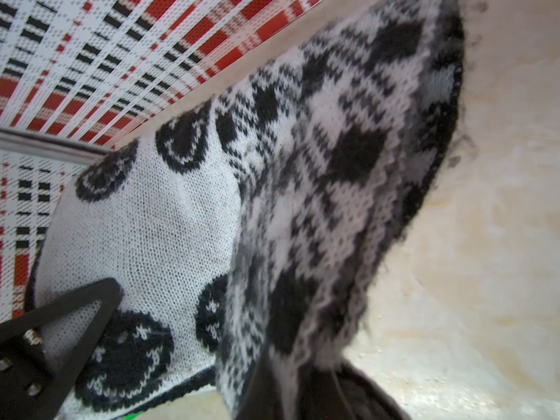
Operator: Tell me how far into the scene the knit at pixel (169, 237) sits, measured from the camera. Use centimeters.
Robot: around 18.2 cm
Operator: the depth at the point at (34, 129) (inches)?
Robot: around 23.5 in
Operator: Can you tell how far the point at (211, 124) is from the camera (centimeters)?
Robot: around 16.7 cm
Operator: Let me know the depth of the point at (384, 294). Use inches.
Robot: around 11.6 in
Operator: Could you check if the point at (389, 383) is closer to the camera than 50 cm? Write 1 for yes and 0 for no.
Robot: 1
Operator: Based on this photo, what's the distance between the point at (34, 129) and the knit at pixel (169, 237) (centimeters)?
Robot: around 69.7 cm
